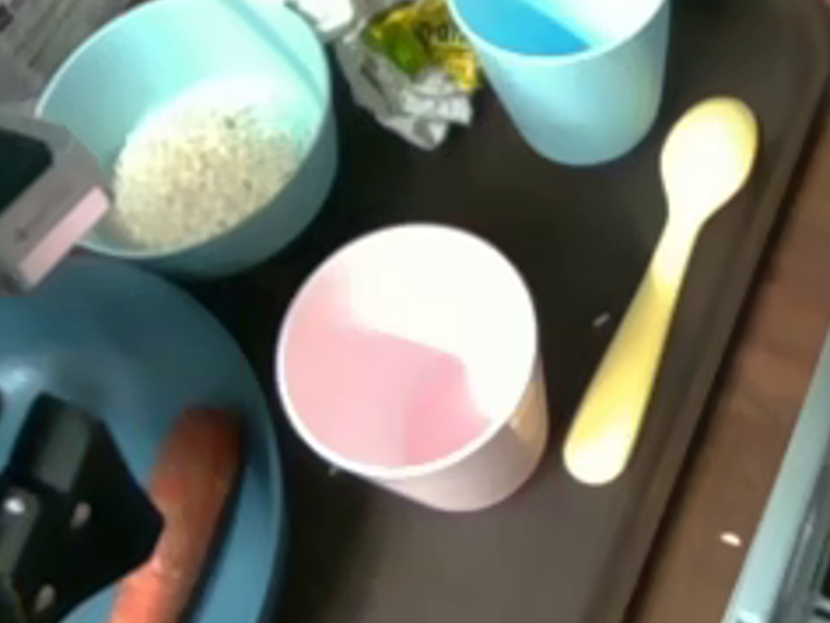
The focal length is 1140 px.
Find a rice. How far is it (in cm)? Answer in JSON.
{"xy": [211, 155], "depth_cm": 45.9}
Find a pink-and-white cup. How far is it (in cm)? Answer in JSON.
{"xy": [407, 337], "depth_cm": 38.1}
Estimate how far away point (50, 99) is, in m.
0.441
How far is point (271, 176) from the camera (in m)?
0.447
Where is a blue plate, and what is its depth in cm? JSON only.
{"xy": [103, 341], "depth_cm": 41.4}
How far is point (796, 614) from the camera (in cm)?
31.3
